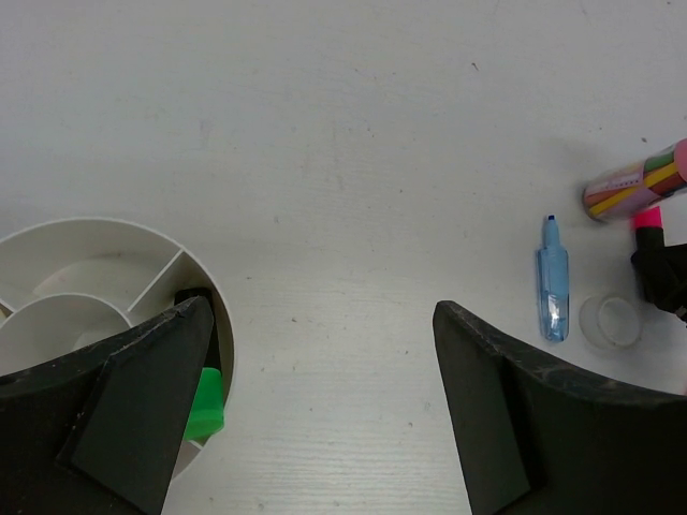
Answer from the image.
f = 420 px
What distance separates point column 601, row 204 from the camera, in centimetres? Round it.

39 cm.

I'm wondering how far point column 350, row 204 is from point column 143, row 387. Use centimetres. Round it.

27 cm.

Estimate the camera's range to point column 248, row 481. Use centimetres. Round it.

29 cm.

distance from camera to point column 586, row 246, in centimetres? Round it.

40 cm.

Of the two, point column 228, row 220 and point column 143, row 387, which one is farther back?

Point column 228, row 220.

